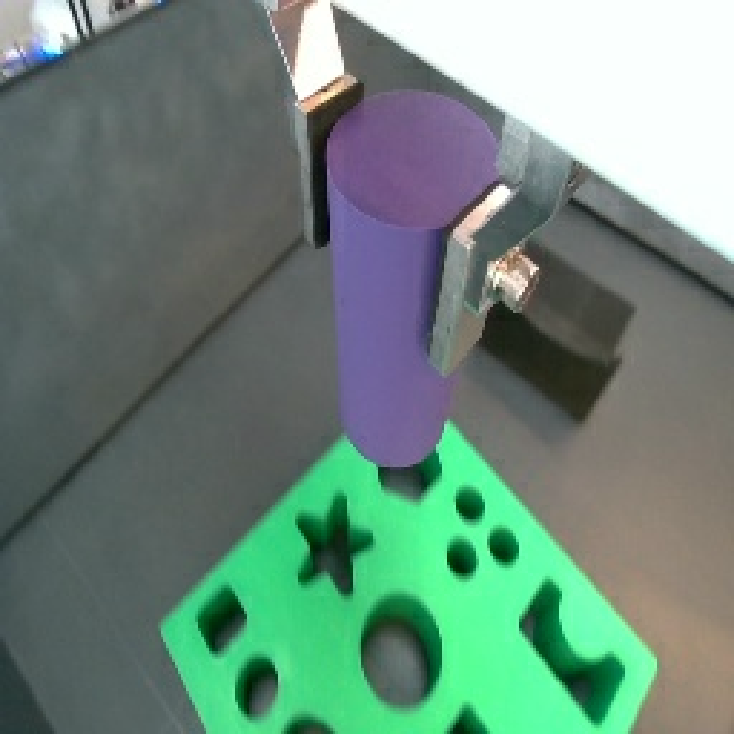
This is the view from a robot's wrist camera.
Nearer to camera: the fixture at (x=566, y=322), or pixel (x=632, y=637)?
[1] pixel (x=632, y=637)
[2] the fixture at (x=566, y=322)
[1] pixel (x=632, y=637)
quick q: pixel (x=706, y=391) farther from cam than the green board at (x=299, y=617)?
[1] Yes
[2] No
[1] Yes
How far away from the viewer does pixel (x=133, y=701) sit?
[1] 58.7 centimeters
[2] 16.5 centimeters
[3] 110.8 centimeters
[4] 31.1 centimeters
[4] 31.1 centimeters
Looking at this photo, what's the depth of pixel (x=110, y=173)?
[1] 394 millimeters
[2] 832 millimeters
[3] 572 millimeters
[1] 394 millimeters
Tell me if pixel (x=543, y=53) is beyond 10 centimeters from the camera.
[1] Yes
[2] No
[2] No
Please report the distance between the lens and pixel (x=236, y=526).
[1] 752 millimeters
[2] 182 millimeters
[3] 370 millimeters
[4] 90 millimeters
[3] 370 millimeters
